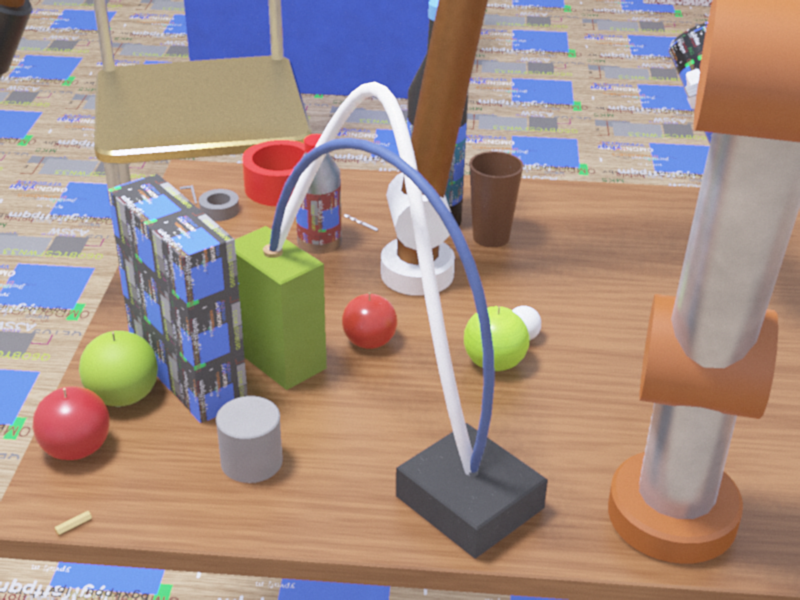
Prompt: Compare the depth of the spot at pixel x=110, y=173 and the cup at x=494, y=196. Which is farther?
[1] the cup at x=494, y=196
[2] the spot at pixel x=110, y=173
Response: [2]

Prompt: Compare the depth of the spot at pixel x=627, y=236 and the spot at pixel x=713, y=527. Which is farther?
[1] the spot at pixel x=627, y=236
[2] the spot at pixel x=713, y=527
Response: [1]

Prompt: Compare the depth of the spot at pixel x=749, y=148 and the spot at pixel x=451, y=346. Which is farther?
[1] the spot at pixel x=749, y=148
[2] the spot at pixel x=451, y=346
Response: [2]

Prompt: Compare the depth of the spot at pixel x=387, y=324 and the spot at pixel x=479, y=60. Which is farther?
[1] the spot at pixel x=387, y=324
[2] the spot at pixel x=479, y=60
Response: [2]

Prompt: Range to the bottle at x=320, y=207?
[1] 18.3 ft
[2] 9.3 ft
[3] 36.2 ft
[4] 4.7 ft
Response: [4]

Prompt: Not the pixel distance, the real one: how far is the spot at pixel x=451, y=346 from the cup at x=494, y=196?
[1] 1.1 ft
[2] 0.7 ft
[3] 2.7 ft
[4] 1.7 ft
Response: [2]

